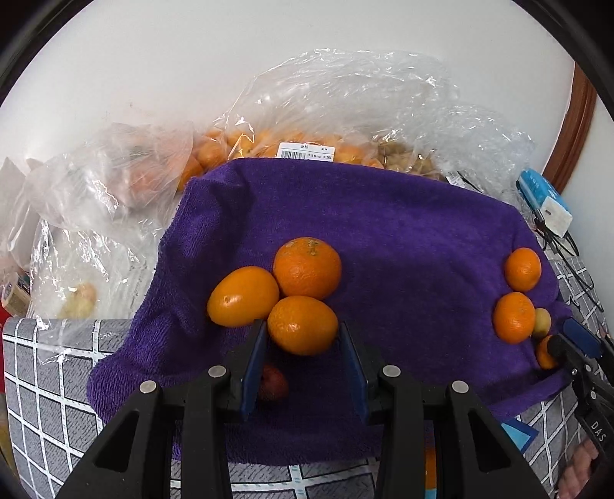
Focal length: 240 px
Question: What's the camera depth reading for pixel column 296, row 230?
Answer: In this image, the depth of pixel column 296, row 230 is roughly 18.4 centimetres.

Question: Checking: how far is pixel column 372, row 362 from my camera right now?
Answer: The range from the camera to pixel column 372, row 362 is 8.2 centimetres.

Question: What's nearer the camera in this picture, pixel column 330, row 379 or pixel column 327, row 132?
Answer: Weighing pixel column 330, row 379 against pixel column 327, row 132 for camera distance, the nearer is pixel column 330, row 379.

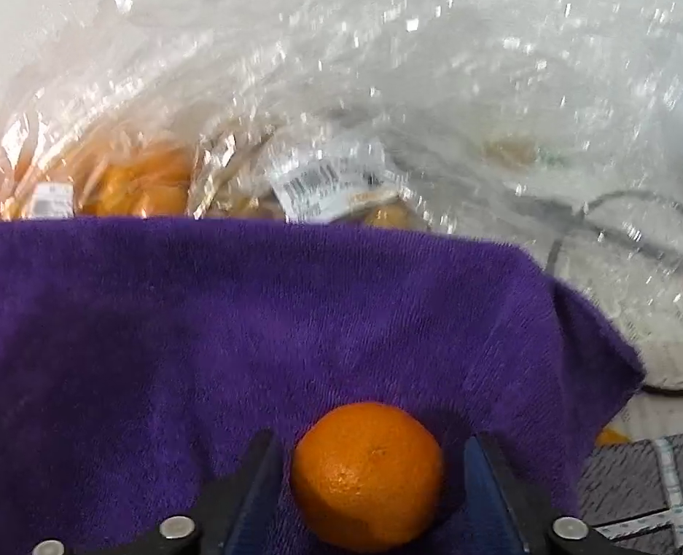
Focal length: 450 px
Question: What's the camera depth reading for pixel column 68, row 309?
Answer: In this image, the depth of pixel column 68, row 309 is roughly 20.1 centimetres.

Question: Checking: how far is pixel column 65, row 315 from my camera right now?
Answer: The range from the camera to pixel column 65, row 315 is 19.9 centimetres.

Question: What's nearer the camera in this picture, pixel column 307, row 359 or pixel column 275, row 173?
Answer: Weighing pixel column 307, row 359 against pixel column 275, row 173 for camera distance, the nearer is pixel column 307, row 359.

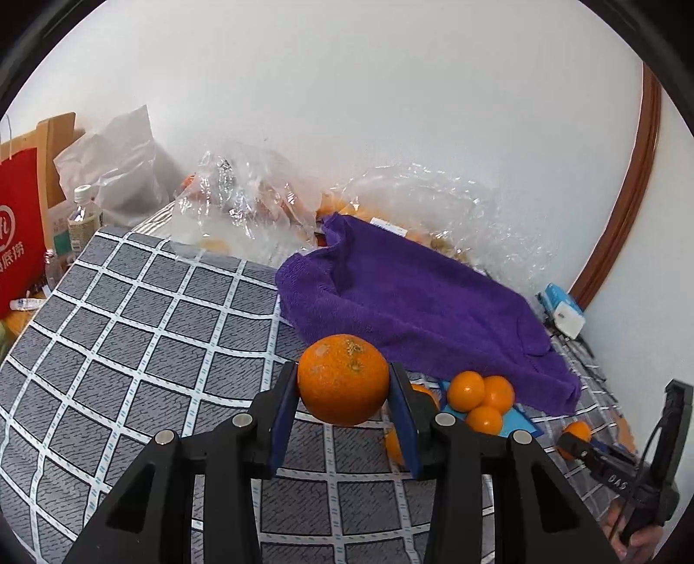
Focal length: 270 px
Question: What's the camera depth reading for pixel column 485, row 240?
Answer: In this image, the depth of pixel column 485, row 240 is roughly 43.3 centimetres.

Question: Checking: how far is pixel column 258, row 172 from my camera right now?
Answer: The range from the camera to pixel column 258, row 172 is 30.1 centimetres.

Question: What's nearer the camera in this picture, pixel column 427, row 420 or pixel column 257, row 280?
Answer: Weighing pixel column 427, row 420 against pixel column 257, row 280 for camera distance, the nearer is pixel column 427, row 420.

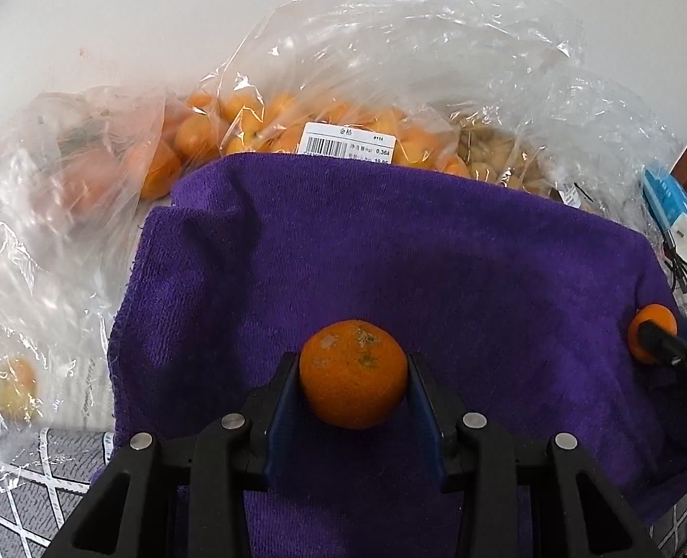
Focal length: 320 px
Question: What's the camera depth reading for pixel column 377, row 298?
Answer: In this image, the depth of pixel column 377, row 298 is roughly 15.1 centimetres.

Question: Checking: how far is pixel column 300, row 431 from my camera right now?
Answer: The range from the camera to pixel column 300, row 431 is 11.4 centimetres.

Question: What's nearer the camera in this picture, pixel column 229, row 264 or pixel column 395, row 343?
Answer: Weighing pixel column 229, row 264 against pixel column 395, row 343 for camera distance, the nearer is pixel column 395, row 343.

